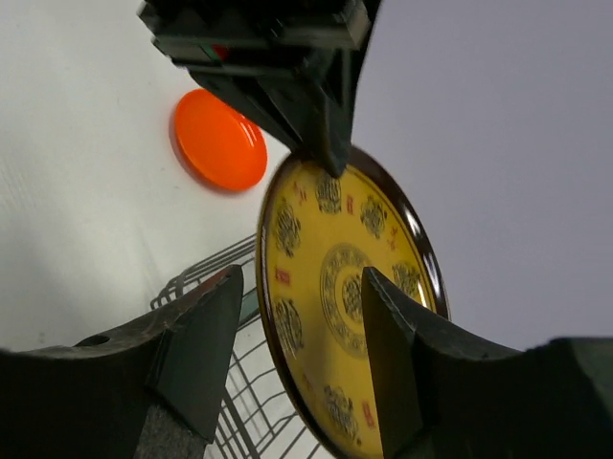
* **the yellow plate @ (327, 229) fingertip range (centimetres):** 3.7
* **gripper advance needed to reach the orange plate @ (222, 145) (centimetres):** 34.3
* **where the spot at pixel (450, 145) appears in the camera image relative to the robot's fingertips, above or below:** above
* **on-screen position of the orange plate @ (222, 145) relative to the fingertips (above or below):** above
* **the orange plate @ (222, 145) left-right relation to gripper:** left
